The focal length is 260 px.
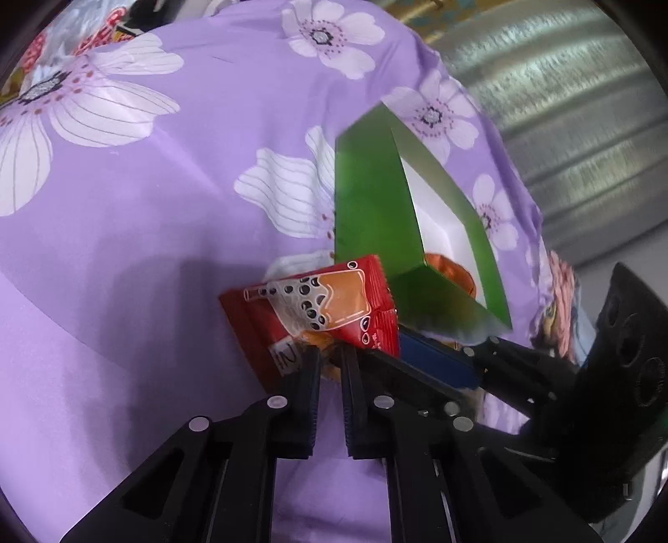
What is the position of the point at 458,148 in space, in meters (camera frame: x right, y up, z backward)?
(0.290, 0.312, -0.477)

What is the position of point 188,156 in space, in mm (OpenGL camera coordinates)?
(-86, 77, -122)

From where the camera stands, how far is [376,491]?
0.135 m

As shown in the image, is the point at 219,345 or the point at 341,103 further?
the point at 341,103

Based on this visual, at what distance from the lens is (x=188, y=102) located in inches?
5.06

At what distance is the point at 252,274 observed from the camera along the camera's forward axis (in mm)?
134

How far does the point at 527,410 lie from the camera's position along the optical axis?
101 millimetres

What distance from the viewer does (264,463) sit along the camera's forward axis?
0.172 feet

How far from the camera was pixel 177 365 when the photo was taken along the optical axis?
0.091m

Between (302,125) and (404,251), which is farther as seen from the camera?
(302,125)

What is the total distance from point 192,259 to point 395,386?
109 millimetres

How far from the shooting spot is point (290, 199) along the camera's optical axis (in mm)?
176

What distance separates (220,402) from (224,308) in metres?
0.045

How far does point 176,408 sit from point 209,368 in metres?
0.024

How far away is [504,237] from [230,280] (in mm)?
702

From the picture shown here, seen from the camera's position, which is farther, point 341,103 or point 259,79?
point 341,103

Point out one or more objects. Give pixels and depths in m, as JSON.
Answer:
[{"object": "red snack packet", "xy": [317, 309], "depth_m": 0.116}, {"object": "purple flowered cloth", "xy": [166, 234], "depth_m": 0.104}]

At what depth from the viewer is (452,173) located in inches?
20.16
